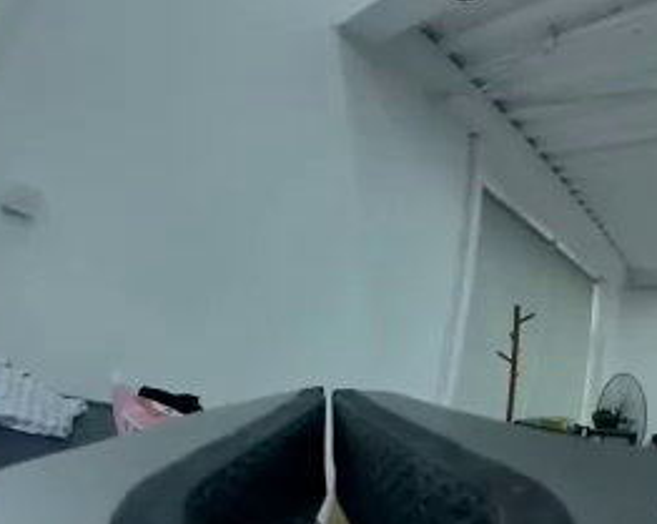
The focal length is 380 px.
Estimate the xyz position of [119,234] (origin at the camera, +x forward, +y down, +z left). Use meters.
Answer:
(1.086, -0.070, 0.649)

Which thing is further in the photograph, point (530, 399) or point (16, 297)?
point (530, 399)

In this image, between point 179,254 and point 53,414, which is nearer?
point 53,414

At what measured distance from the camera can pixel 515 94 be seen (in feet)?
6.91

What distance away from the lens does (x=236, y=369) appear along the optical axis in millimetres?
1350

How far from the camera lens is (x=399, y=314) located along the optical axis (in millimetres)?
1862

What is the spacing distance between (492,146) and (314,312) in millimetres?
1693

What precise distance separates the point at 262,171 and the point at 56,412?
1.02 meters

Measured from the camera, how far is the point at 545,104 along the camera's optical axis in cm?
211.3

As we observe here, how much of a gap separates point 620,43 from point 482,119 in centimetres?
94.7

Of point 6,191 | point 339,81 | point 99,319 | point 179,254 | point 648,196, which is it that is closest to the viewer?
point 6,191

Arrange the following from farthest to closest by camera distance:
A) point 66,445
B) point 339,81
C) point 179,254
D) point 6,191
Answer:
point 339,81 > point 179,254 > point 6,191 > point 66,445

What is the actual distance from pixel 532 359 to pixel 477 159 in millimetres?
1878

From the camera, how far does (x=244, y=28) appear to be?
4.219ft

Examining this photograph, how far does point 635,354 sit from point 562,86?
4.46 metres

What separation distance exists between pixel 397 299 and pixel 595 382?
4.18m

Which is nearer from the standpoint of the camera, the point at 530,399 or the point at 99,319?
the point at 99,319

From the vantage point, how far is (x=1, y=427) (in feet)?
1.66

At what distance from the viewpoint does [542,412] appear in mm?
3266

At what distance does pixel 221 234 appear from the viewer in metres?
1.30

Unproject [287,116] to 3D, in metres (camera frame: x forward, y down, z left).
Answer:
(1.426, -0.579, 0.167)

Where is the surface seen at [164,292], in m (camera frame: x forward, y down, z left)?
(1.183, 0.108, 0.531)

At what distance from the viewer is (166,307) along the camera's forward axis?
3.903ft
